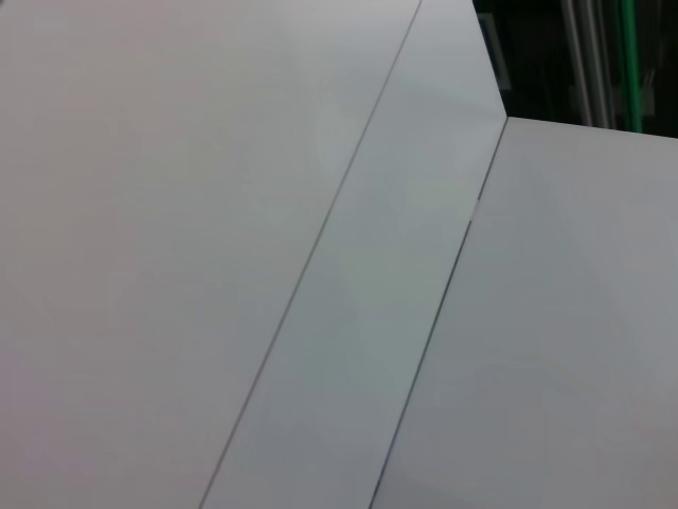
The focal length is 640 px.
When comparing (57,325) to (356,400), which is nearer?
(57,325)

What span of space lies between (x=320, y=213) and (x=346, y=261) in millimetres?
77

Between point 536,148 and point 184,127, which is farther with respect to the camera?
point 536,148

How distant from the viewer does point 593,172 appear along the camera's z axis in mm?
949

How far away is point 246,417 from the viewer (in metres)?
0.608

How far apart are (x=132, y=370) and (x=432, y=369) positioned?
514mm

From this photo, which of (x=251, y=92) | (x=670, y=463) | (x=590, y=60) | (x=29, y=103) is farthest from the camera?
(x=590, y=60)

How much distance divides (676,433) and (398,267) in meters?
0.388

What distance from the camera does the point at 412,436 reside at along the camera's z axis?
880mm

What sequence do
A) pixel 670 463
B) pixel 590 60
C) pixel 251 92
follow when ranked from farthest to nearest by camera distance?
1. pixel 590 60
2. pixel 670 463
3. pixel 251 92

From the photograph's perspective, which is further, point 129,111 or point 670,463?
point 670,463

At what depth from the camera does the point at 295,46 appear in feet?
1.874

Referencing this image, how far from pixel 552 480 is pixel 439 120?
47.4 cm

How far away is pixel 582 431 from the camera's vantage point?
81.9cm

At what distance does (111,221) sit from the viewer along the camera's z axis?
0.446 meters

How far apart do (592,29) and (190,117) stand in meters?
1.478

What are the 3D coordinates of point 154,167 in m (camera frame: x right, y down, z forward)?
(-0.128, -0.065, 0.467)

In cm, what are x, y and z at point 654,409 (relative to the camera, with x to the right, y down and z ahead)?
(39.7, 18.8, 80.4)

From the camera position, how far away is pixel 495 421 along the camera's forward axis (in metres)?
0.856

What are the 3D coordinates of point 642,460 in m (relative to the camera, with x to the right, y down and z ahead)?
(0.375, 0.246, 0.787)

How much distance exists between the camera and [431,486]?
850 mm

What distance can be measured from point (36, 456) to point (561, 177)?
31.16 inches

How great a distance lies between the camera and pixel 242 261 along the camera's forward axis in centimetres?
56.6
